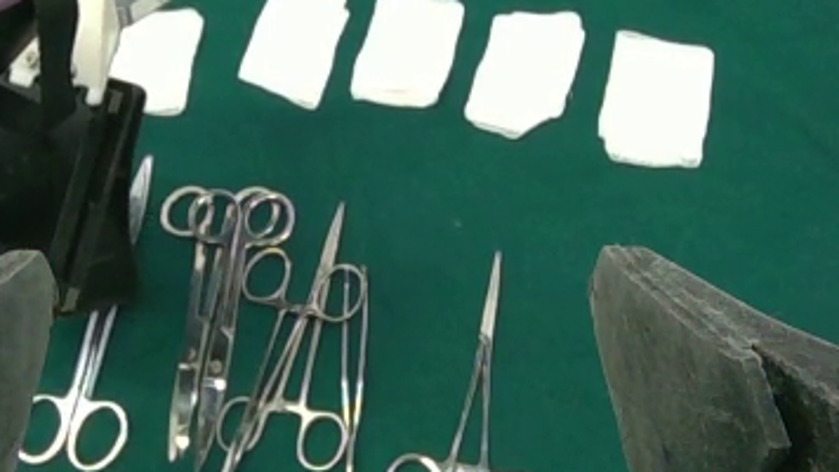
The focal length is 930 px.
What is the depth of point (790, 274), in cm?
40.4
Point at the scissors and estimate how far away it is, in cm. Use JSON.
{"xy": [71, 409], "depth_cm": 42.8}
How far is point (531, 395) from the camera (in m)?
0.40
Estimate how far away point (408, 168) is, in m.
0.46
